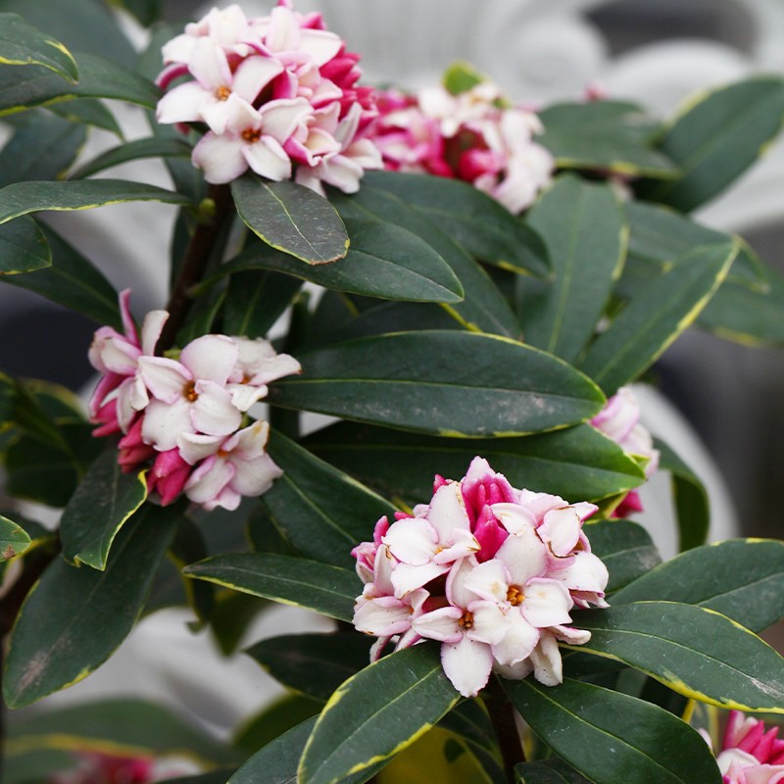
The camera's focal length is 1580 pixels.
d(the white flower petal at (x=466, y=665), the green leaf at (x=452, y=458)) ... 6.5 centimeters
the surface at (x=141, y=423) / the surface at (x=119, y=419) distance ... 0.7 centimeters
the white flower petal at (x=466, y=665) or the green leaf at (x=452, y=458) farther away ... The green leaf
the surface at (x=371, y=398) / the surface at (x=698, y=592) distance ... 7.6 centimeters
